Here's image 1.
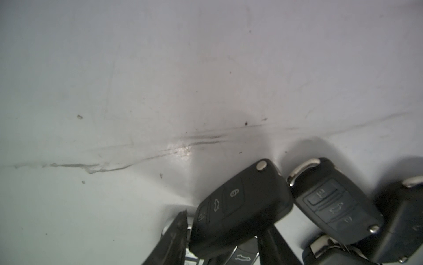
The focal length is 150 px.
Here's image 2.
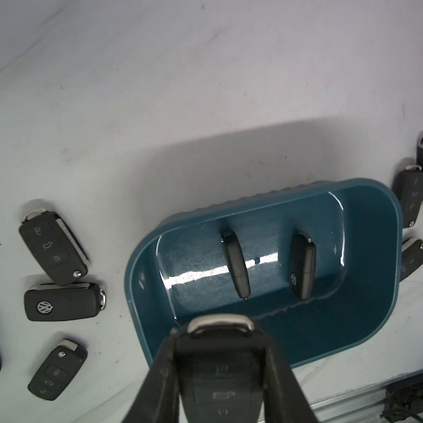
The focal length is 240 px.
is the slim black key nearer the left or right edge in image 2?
left

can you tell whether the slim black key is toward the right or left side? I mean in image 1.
right

